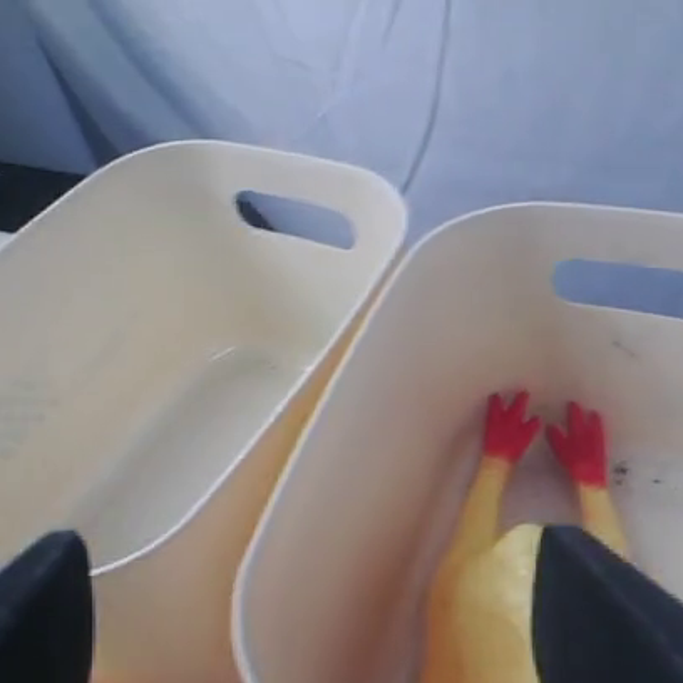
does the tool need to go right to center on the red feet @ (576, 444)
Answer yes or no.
yes
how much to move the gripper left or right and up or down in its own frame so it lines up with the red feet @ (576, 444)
right 13.0 centimetres / down 10.1 centimetres
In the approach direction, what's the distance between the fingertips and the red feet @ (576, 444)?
about 25.4 centimetres
